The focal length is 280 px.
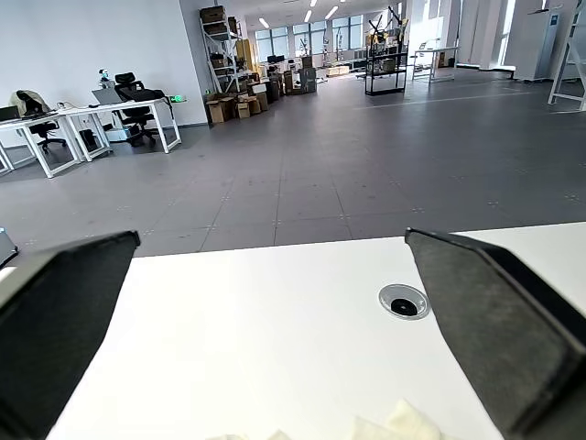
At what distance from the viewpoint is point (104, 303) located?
3.26 inches

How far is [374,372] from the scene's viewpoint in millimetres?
299

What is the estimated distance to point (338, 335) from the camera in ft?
1.123

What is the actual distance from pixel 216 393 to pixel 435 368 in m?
0.236

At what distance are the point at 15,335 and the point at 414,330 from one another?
1.182 ft

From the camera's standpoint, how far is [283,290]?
0.415 metres

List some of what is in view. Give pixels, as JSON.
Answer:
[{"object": "grey floor", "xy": [320, 165]}]

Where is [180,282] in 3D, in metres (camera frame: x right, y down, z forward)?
(-0.186, 0.080, 0.456)

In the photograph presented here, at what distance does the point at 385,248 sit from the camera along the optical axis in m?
0.463

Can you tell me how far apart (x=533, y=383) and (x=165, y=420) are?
1.100 ft

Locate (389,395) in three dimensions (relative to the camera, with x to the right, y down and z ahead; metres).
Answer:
(0.096, 0.162, 0.278)

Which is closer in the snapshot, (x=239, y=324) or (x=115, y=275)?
(x=115, y=275)

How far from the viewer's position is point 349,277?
0.421m

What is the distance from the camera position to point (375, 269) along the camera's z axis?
42.7cm

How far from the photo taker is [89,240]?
79 millimetres

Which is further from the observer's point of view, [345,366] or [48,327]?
[345,366]

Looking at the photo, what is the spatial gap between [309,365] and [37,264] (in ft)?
0.982

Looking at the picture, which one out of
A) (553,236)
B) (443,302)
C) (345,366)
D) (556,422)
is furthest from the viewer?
(553,236)
